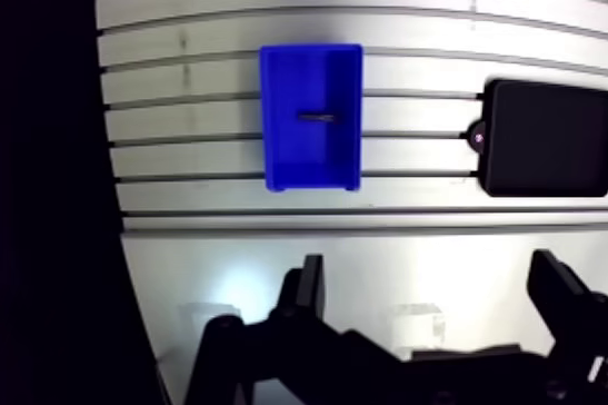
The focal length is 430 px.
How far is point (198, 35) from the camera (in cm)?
45.0
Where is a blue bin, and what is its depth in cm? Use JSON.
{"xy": [287, 156], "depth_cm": 51.0}
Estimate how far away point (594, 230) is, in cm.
56.3
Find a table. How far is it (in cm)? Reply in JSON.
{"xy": [418, 239], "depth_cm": 55.4}
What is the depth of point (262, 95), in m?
0.413
